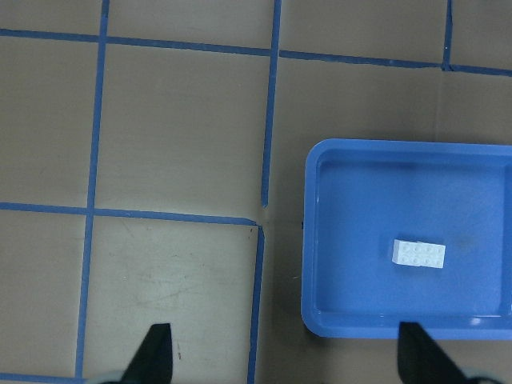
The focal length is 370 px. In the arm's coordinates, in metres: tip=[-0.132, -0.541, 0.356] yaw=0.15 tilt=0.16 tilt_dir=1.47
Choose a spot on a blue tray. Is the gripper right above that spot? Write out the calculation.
Blue tray: at (376, 192)
Going straight down, the gripper lands at: (259, 244)
Gap right in the picture ≈ 0.168 m
Gap up in the picture ≈ 0.070 m
Picture right, in the arm's axes = (cos(yaw), sin(yaw)) = (cos(0.15), sin(0.15)) = (0.989, 0.149)
Picture up, in the arm's axes = (-sin(yaw), cos(yaw)) = (-0.149, 0.989)
Move = gap right × picture right + gap up × picture up = 0.168 × (0.989, 0.149) + 0.070 × (-0.149, 0.989) = (0.156, 0.094) m
New position = tip + move = (-0.132, -0.541) + (0.156, 0.094) = (0.024, -0.447) m
Length of the move = √(0.156² + 0.094²) = 0.182 m
Lined up (within 0.02 m)? 0.182 ≥ 0.02, so no
